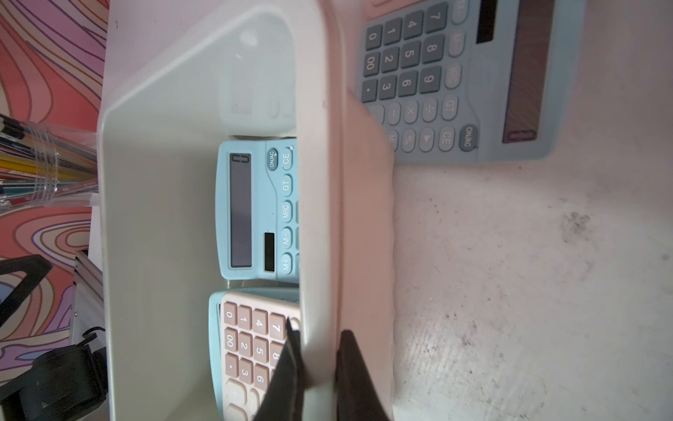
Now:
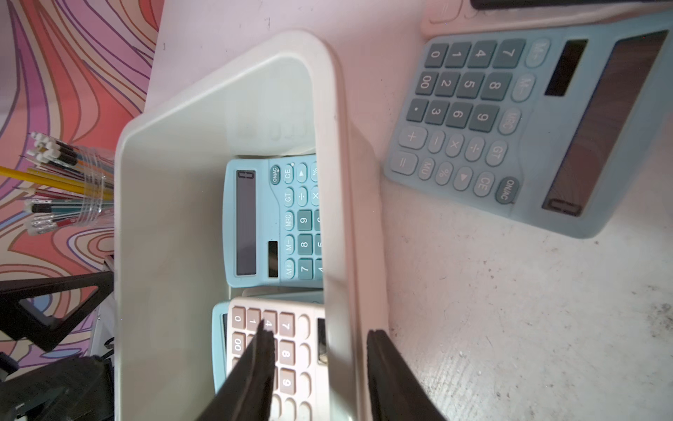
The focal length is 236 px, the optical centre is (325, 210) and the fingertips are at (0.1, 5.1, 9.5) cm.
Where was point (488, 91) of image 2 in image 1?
[427, 55]
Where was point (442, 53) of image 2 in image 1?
[379, 33]
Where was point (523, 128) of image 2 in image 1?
[466, 78]
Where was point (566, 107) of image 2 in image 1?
[497, 49]
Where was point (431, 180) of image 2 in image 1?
[399, 150]
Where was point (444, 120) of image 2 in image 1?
[395, 92]
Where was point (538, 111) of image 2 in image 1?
[474, 59]
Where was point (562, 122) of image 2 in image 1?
[498, 62]
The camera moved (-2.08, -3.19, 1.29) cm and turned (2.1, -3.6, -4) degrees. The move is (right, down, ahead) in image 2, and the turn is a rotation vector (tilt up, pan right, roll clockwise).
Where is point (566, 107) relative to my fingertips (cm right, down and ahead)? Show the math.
Same point in image 1: (497, 49)
Lens distortion: small
With the camera's turn undone = (497, 49) rotated by (-2.1, 3.6, 4) degrees = (527, 67)
Disparity in y = 67 - 107 = -40 px
Pixels from centre = 67 - 210 = -143 px
Depth = (focal length × move down - pixels from centre × move ahead) / disparity = (236 × (-3.19) - (-143) × 1.29) / (-40) = (-752.84 - (-184.47)) / (-40) = -568.37 / (-40) = 14.2 cm
Right of the camera ≈ 14.6 cm
Down from the camera ≈ -5.8 cm
From the fingertips = (right, down, depth) - fingertips = (14.6, -5.8, 14.2) - (0.1, 5.1, 9.5) = (14.5, -10.9, 4.7) cm
Would the fingertips close on that exact spot? no
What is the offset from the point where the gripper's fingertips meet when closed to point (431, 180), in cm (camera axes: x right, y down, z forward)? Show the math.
Same point in image 1: (399, 150)
Lens distortion: small, but non-square pixels can throw off triangulation
Estimated depth ≈ 20.0 cm
Right of the camera ≈ 9.1 cm
Down from the camera ≈ -2.4 cm
From the fingertips = (right, down, depth) - fingertips = (9.1, -2.4, 20.0) - (0.1, 5.1, 9.5) = (9.0, -7.5, 10.5) cm
Would the fingertips close on that exact spot? no
